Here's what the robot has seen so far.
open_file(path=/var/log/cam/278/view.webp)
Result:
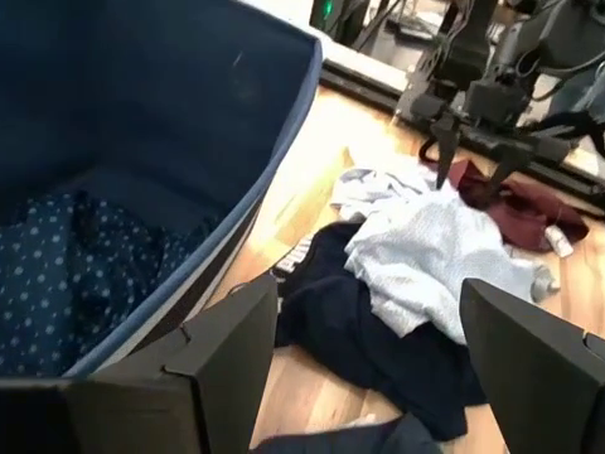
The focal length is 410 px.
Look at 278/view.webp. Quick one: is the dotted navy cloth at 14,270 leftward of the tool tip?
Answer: yes
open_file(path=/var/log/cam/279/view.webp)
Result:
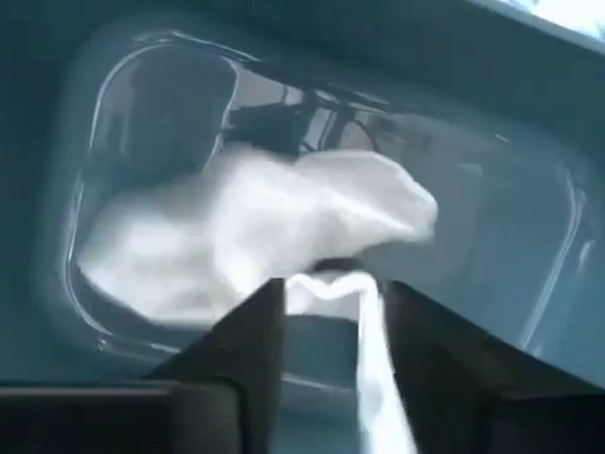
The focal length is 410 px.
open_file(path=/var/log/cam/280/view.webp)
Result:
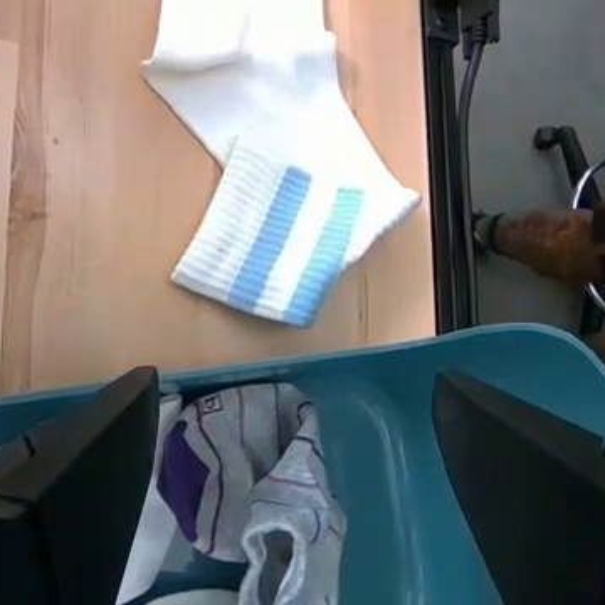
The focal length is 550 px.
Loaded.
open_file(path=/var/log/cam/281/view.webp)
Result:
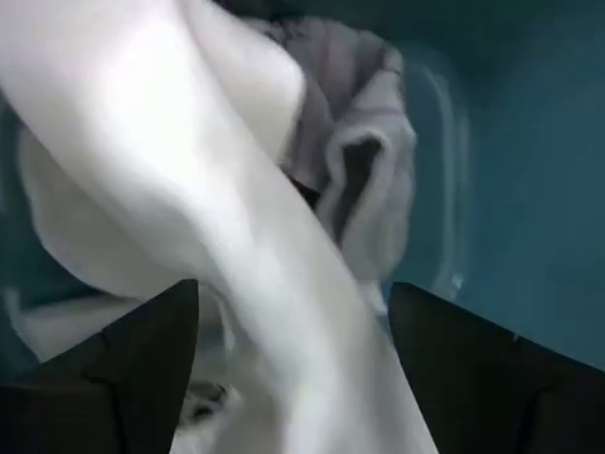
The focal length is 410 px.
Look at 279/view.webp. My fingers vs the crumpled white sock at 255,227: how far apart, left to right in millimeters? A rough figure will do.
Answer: left 27 mm
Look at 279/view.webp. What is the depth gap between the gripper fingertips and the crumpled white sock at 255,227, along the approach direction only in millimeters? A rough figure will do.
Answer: 66 mm
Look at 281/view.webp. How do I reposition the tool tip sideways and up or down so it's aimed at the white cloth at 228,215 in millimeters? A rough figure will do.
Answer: left 17 mm / up 25 mm
